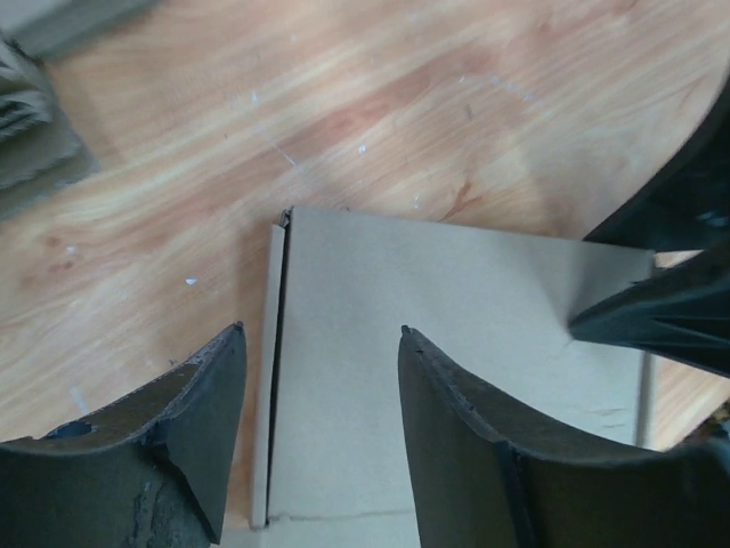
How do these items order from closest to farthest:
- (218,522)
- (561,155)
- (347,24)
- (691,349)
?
1. (218,522)
2. (691,349)
3. (347,24)
4. (561,155)

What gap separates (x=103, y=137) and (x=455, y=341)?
0.596 ft

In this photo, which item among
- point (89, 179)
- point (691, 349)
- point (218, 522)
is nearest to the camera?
point (218, 522)

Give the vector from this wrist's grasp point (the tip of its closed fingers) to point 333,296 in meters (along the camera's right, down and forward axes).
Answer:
(-0.001, -0.009, 0.074)

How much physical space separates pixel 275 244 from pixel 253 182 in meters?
0.031

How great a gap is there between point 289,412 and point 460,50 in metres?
0.203

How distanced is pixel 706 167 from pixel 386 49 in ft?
0.504

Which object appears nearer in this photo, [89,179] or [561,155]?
[89,179]

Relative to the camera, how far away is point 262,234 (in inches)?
8.94

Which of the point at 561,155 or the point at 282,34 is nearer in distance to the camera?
the point at 282,34

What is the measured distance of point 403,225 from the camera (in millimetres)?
235

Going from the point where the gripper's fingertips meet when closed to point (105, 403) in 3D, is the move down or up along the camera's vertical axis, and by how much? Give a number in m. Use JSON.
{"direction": "down", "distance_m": 0.037}

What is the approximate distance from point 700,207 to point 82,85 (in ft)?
0.920

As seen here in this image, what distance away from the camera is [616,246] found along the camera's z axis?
0.859ft

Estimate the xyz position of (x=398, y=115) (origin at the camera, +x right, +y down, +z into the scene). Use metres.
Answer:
(0.016, -0.080, 0.251)

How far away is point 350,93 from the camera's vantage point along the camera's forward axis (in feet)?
0.795

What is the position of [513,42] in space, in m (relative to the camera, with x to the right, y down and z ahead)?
(0.081, -0.126, 0.276)

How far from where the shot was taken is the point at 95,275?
201 millimetres

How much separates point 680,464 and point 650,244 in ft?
0.838

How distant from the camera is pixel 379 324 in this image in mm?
227

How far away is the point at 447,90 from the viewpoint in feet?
0.858

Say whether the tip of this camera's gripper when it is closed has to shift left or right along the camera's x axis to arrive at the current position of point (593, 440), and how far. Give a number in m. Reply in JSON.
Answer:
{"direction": "right", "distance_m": 0.047}

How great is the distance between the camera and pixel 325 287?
0.222 meters

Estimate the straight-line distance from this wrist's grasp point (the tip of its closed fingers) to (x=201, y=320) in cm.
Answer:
9.2

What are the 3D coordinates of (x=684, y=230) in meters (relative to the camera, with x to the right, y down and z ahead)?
(0.154, -0.021, 0.250)

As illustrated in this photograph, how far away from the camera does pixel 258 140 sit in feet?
0.742

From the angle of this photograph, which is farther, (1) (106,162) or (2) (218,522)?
(1) (106,162)
